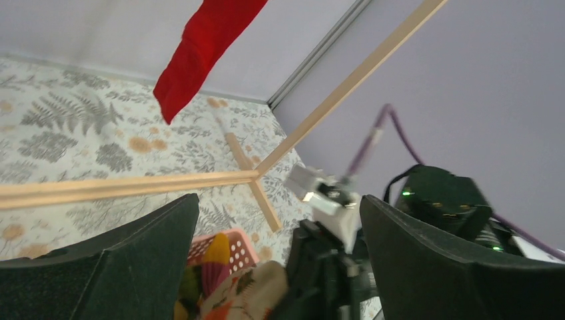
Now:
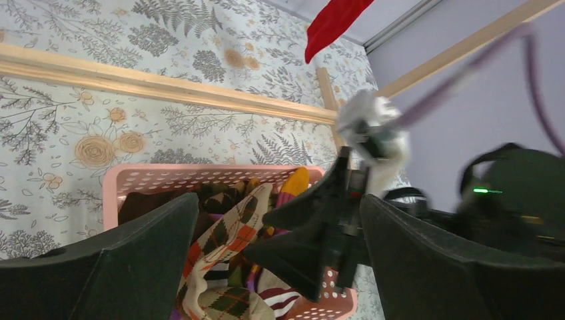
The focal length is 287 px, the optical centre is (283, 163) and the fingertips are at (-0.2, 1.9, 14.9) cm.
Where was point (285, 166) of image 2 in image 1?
[206, 235]
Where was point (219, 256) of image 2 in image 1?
out of view
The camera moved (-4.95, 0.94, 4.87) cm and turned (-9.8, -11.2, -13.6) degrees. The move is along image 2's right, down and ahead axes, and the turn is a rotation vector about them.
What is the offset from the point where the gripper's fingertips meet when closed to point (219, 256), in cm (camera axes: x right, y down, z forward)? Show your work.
Same point in image 1: out of view, so can't triangulate
Depth by eye ≈ 27.8 cm
Right of the camera = (x − centre x) × depth ÷ focal length = (219 − 283) × 27.8 ÷ 287 = -6.2 cm
Down from the camera = (y − centre y) × depth ÷ focal length = (256 − 163) × 27.8 ÷ 287 = 9.0 cm
From the fingertips = (right, down, depth) − fingertips = (-6.2, 9.0, 27.8) − (-0.2, 1.9, 14.9) = (-6.0, 7.1, 12.9) cm
Is that point where the fingertips would close? no
